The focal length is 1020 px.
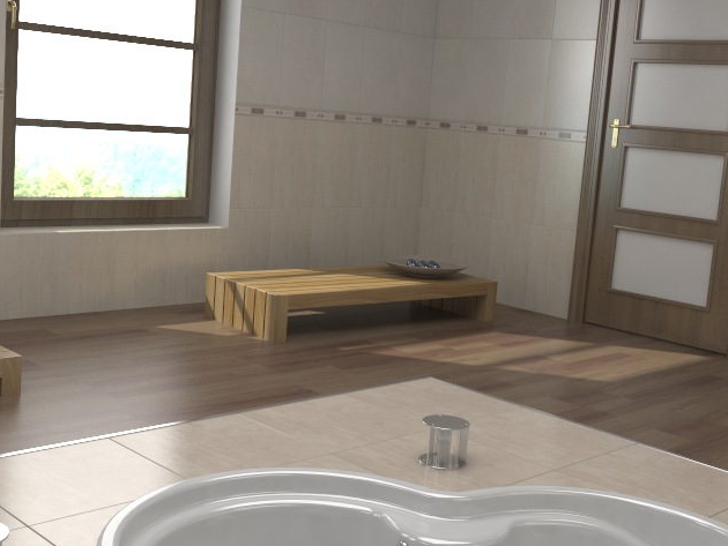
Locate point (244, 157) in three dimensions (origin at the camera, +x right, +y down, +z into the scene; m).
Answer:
(-0.65, -0.63, 5.55)

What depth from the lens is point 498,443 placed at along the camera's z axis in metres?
3.46

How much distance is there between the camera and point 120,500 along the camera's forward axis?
276 centimetres

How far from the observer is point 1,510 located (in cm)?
264

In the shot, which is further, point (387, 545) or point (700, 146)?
point (700, 146)

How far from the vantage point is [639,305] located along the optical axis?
18.0 feet

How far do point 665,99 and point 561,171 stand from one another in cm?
73

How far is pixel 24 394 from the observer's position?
3.64 metres

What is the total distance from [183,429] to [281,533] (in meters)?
0.59

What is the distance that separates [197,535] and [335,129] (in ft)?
11.6

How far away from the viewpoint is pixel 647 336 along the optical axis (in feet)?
18.0

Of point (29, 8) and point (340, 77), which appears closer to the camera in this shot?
point (29, 8)

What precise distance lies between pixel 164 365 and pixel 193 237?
4.48ft

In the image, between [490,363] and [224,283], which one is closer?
[490,363]

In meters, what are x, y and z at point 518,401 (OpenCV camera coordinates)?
(0.61, 0.50, 4.02)

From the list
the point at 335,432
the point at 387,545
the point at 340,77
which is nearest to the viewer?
the point at 387,545

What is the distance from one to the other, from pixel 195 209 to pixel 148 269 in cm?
50

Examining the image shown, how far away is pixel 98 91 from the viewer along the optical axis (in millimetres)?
5110

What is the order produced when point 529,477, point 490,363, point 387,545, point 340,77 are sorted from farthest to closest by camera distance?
1. point 340,77
2. point 490,363
3. point 529,477
4. point 387,545

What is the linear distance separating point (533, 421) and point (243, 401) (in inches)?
41.8

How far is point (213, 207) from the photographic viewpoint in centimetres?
565

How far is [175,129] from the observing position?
5.42 m

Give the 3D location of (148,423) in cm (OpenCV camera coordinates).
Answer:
(-71, 50, 342)
